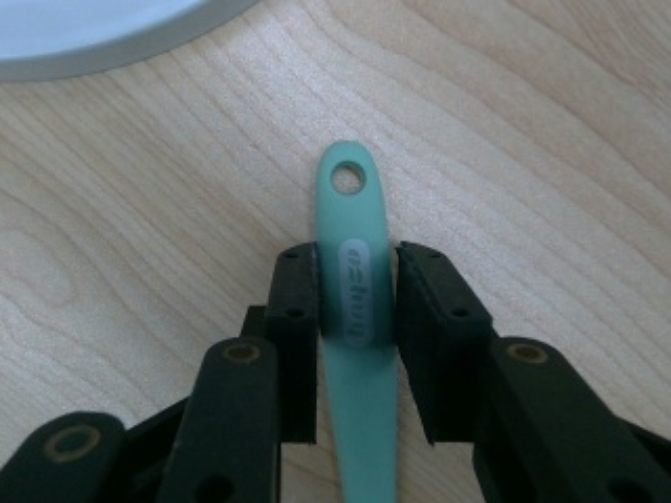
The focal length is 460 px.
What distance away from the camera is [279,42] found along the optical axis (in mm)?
108

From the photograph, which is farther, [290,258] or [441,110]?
[441,110]

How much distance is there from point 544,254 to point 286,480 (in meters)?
0.09

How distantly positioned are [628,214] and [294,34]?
0.302 ft

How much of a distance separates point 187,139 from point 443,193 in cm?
6.3

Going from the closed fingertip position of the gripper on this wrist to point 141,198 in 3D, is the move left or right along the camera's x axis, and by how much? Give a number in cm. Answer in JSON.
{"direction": "left", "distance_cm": 5.2}

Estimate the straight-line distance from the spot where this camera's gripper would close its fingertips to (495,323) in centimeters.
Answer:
3.6

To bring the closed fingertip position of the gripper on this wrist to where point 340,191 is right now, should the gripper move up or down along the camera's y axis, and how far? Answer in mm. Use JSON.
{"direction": "up", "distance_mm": 20}

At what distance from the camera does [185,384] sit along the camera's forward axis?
11.2cm

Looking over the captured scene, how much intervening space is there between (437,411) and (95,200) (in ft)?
0.30

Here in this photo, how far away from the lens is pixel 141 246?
10.9cm

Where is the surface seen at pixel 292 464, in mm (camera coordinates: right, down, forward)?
(-10, 51, 109)

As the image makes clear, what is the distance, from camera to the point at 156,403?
112 millimetres

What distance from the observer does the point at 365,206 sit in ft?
0.29

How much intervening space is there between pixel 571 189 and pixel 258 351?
0.09 meters

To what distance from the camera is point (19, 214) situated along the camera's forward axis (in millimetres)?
108

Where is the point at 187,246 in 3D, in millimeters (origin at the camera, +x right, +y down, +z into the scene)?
(-36, -1, 110)

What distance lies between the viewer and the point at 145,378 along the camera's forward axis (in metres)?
0.11

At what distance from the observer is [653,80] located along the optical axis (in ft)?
0.37

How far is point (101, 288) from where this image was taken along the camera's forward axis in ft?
0.36

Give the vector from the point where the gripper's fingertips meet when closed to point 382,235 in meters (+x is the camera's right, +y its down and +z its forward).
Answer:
(0.004, -0.010, -0.022)

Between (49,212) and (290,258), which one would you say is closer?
(290,258)

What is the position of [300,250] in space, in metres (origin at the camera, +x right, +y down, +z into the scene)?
(-0.007, 0.000, 0.089)

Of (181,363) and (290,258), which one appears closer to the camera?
(290,258)
